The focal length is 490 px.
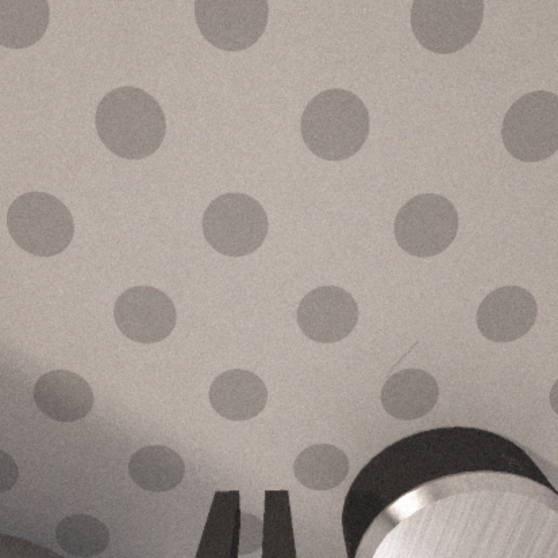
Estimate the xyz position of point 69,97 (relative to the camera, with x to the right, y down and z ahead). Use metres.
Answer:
(-0.067, -0.058, 0.156)

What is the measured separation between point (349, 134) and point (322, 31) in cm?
3.3

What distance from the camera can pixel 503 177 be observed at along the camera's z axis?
0.549 feet

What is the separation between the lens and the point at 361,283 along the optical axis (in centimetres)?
17.8

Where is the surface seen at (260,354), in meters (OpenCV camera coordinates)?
(-0.007, 0.029, 0.185)

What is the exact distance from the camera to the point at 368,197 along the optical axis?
0.552 ft

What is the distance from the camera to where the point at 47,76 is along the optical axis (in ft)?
0.505

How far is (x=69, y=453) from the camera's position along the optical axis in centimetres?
19.6

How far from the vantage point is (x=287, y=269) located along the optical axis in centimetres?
17.5

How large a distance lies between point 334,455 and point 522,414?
0.253 ft

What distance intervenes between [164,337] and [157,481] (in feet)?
0.213

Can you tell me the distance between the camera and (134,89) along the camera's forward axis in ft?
0.511

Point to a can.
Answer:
(460, 542)

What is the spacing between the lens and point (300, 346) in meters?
0.185
